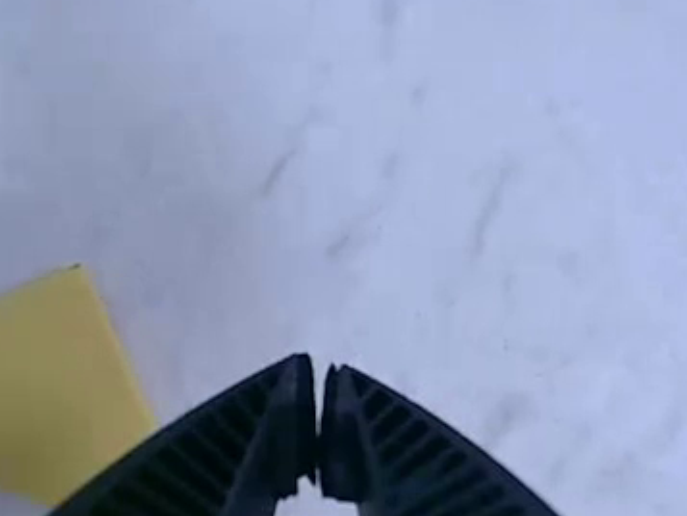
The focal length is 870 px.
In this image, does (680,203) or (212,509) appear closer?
(212,509)

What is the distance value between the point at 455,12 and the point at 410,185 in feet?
0.161

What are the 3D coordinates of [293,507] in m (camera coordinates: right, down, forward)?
(-0.011, 0.054, 0.190)

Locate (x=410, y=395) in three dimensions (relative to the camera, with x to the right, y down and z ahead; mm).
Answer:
(15, 32, 199)

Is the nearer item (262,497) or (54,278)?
(262,497)

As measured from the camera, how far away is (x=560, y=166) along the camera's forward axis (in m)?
0.217

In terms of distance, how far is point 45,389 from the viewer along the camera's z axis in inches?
7.40

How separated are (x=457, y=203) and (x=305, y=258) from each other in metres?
0.040

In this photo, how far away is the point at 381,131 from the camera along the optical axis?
21.3 centimetres

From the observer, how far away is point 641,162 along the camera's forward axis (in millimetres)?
219

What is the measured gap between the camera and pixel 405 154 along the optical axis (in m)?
0.212

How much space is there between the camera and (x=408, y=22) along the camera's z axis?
22.1 cm

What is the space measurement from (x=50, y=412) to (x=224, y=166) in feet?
0.221

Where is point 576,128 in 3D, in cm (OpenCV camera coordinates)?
(5.9, -3.3, 22.0)

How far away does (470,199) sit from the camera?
212mm

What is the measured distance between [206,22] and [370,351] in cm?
9.1

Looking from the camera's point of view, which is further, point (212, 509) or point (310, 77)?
point (310, 77)

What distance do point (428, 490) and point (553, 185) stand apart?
0.128m

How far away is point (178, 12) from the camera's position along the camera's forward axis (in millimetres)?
215

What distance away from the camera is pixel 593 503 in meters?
0.198

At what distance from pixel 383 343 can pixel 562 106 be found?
0.254 ft
